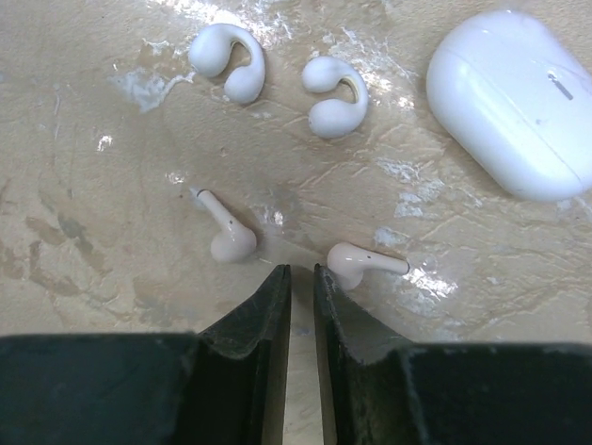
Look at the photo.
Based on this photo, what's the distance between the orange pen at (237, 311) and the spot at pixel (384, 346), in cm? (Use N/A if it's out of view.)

N/A

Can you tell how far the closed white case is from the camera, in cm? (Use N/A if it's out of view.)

10.8

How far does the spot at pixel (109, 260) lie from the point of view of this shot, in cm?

16.4

